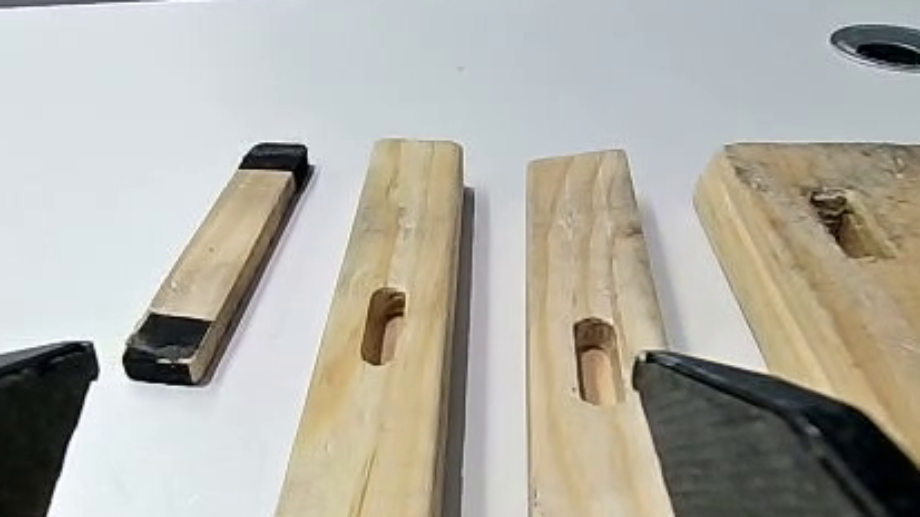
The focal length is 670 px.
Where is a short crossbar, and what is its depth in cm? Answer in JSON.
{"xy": [221, 257], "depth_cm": 22.8}
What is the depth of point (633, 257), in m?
0.201
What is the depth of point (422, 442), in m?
0.154
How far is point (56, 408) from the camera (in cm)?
8.7
